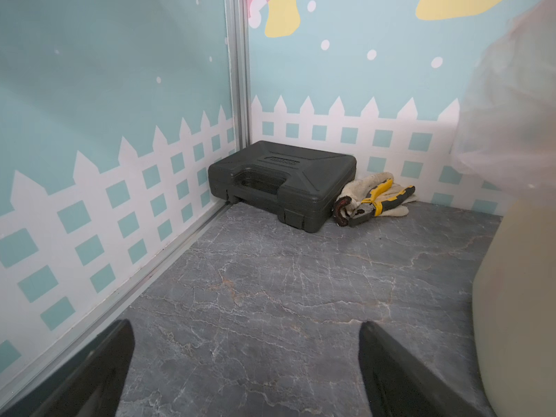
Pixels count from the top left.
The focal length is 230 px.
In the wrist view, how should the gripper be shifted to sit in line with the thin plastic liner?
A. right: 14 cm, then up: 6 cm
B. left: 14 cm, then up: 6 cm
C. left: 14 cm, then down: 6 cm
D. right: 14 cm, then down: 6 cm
A
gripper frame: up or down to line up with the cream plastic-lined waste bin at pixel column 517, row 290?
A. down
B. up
A
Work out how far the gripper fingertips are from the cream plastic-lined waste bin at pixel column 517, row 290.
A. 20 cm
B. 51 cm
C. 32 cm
A
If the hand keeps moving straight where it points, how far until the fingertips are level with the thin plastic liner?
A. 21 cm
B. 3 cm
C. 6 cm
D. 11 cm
C
